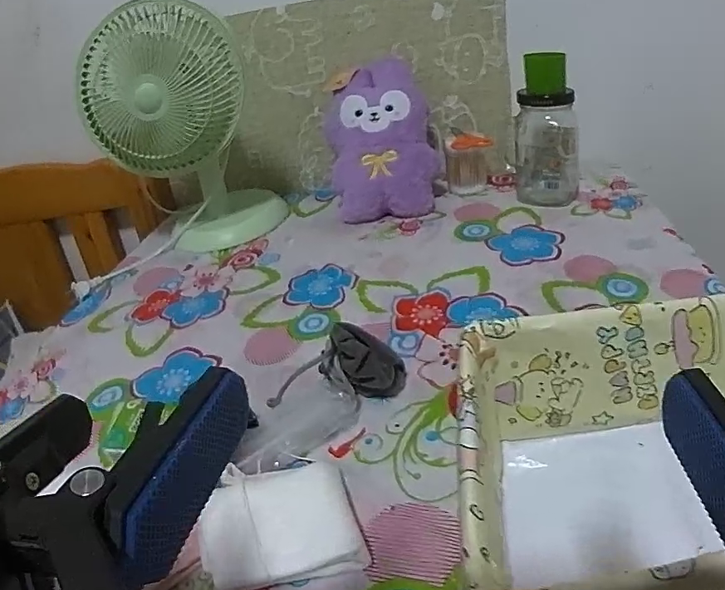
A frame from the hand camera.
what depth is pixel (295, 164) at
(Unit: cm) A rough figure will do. Depth: 77cm.
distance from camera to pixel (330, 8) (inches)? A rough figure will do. I'd estimate 25in.
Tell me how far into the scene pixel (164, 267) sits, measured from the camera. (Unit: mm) Maybe 624mm.
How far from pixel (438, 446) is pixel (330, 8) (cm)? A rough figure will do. Looks like 60cm.
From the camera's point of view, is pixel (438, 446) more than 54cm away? no
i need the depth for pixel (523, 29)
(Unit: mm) Close to 617mm.
